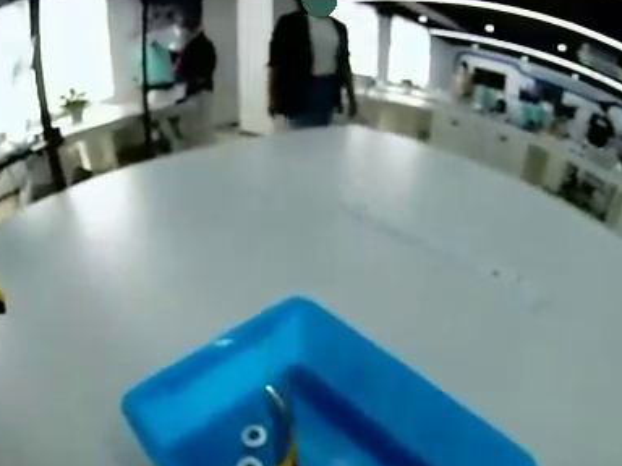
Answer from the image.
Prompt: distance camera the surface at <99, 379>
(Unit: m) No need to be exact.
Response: Maybe 0.20 metres.

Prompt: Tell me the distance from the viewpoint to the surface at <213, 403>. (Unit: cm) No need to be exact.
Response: It's roughly 17 centimetres from the lens.

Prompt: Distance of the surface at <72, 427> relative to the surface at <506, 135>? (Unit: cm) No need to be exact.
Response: Best guess: 261 centimetres.

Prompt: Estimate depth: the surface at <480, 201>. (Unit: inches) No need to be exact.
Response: The depth is 22 inches.

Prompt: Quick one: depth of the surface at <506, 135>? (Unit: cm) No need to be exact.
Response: Somewhere near 208 centimetres.

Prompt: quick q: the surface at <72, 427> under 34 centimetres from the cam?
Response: yes

